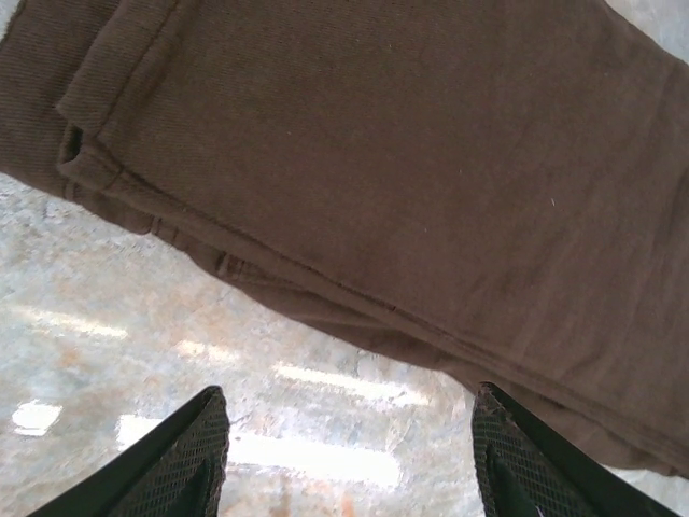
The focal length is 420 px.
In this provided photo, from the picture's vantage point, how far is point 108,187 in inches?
6.60

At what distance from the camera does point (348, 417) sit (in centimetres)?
24.0

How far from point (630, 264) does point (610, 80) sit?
0.116 m

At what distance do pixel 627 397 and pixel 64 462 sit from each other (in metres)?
0.327

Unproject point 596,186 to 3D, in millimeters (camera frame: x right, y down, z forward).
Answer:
(156, -46, 256)

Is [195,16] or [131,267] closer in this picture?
[195,16]

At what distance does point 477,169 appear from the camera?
0.225 meters

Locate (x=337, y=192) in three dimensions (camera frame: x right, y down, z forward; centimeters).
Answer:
(-0.3, -3.3, 19.8)

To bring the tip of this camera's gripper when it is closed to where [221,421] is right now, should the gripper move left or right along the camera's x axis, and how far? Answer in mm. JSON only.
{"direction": "left", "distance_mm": 28}

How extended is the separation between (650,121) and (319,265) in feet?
0.779

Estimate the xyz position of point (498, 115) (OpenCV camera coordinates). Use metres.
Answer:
(0.084, -0.079, 0.227)

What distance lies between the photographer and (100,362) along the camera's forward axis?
19.6 cm

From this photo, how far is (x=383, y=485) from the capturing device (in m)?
0.253

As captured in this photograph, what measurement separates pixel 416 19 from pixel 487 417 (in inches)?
7.52

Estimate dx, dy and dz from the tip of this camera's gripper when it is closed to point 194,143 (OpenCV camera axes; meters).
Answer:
(-0.063, -0.082, 0.079)

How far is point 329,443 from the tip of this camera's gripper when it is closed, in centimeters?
15.9

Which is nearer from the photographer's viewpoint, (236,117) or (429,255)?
(236,117)

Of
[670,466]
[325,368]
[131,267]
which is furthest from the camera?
[670,466]

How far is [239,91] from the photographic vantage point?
0.181 metres

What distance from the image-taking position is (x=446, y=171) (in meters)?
0.218

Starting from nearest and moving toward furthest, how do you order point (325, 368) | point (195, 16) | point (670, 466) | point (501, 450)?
point (501, 450) < point (195, 16) < point (325, 368) < point (670, 466)

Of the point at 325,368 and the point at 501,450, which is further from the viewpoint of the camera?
the point at 325,368

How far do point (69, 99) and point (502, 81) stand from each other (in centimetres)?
20.4

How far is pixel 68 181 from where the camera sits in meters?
0.169

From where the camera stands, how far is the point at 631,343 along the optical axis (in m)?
0.275

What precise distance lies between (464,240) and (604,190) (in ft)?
0.355

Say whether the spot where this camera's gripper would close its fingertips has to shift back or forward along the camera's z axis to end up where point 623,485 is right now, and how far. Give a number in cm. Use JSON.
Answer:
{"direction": "back", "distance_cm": 4.0}
